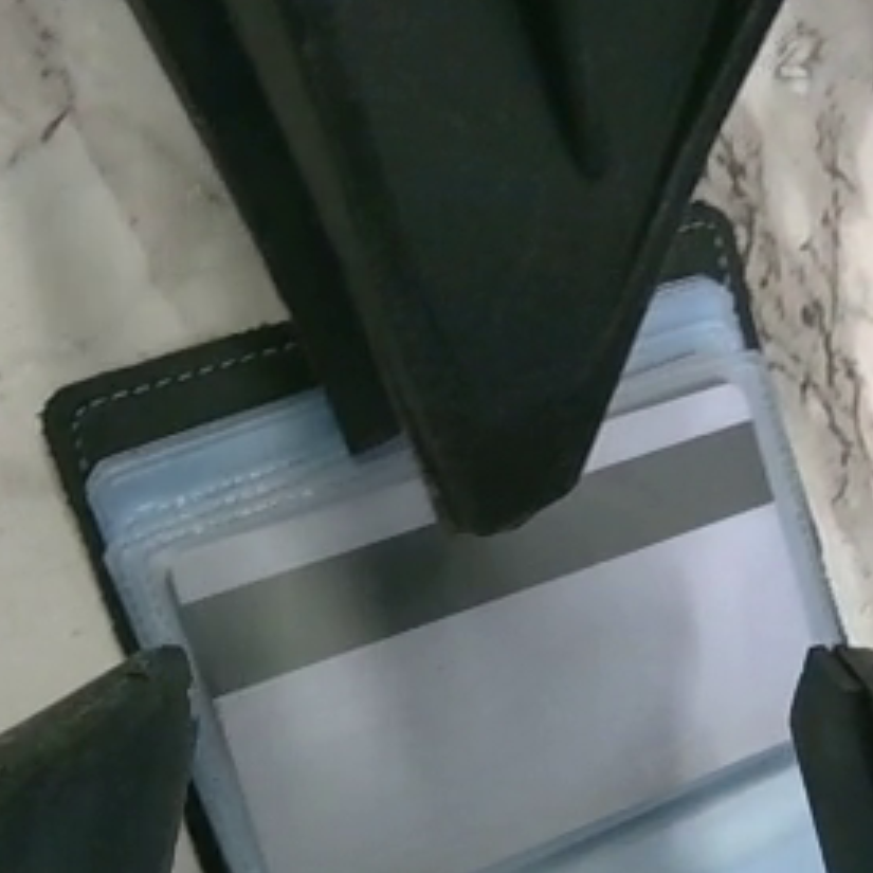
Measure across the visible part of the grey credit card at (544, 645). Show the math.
Actual span ≈ 8.6 cm
Edge pixels: (231, 750), (791, 563)
Span in pixels = sqrt((791 - 231)^2 + (750 - 563)^2) = 590 px
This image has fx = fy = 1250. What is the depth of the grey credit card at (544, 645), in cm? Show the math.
Distance = focal length * actual span / span in pixels = 1250 * 8.6 / 590 = 18.2 cm
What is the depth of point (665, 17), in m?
0.108
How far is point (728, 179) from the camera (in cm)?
20.1
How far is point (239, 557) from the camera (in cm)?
16.3
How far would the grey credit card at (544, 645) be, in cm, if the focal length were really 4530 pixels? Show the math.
Distance = focal length * actual span / span in pixels = 4530 * 8.6 / 590 = 66.0 cm
